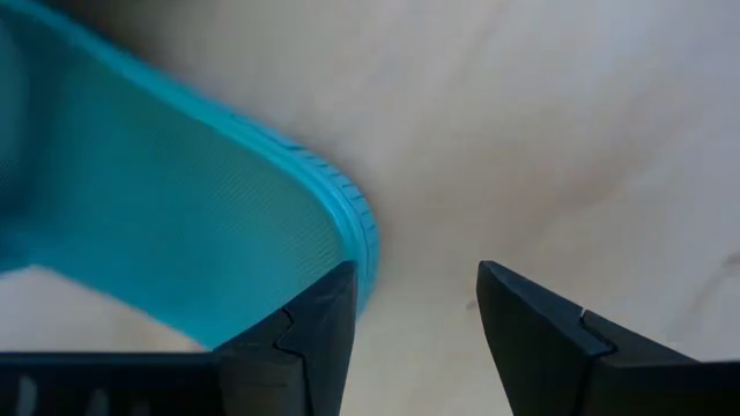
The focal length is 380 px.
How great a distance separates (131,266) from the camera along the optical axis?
16.2 centimetres

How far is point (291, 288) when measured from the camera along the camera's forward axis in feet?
0.475

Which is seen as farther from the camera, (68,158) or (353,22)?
(68,158)

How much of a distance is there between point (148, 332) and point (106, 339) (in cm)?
2.6

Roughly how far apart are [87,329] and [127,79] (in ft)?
0.428

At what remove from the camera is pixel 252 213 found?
14.0 centimetres

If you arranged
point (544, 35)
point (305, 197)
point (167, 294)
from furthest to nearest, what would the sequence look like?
point (167, 294), point (305, 197), point (544, 35)

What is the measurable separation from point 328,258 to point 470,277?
0.194ft

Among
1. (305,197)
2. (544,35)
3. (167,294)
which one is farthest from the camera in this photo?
(167,294)

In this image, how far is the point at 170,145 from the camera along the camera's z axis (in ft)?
0.462

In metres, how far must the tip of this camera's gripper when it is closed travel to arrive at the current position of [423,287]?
0.027

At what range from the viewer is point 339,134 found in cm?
13.3

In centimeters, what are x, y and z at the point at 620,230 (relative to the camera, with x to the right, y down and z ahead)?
(7.6, 0.6, 11.5)

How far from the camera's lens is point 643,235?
113 mm

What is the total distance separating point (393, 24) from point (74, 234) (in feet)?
0.529

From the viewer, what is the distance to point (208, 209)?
14.5 cm

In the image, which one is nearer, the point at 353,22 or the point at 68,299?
the point at 353,22

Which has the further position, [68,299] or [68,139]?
[68,299]

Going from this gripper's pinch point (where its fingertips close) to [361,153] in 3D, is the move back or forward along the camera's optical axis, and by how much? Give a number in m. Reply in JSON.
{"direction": "forward", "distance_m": 0.022}

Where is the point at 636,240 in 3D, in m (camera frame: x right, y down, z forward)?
(0.081, 0.009, 0.114)

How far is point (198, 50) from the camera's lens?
142mm

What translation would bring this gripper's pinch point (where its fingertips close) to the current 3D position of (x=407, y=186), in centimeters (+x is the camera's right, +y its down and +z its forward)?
(0.2, -2.8, 2.0)

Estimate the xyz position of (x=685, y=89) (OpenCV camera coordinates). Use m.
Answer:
(0.088, -0.034, 0.104)

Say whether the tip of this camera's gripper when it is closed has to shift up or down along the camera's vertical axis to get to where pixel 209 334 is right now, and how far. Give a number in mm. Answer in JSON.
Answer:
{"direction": "down", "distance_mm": 34}

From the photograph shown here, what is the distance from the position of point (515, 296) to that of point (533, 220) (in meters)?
0.049

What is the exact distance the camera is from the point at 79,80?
0.465 ft

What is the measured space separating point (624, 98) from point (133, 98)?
0.546 feet
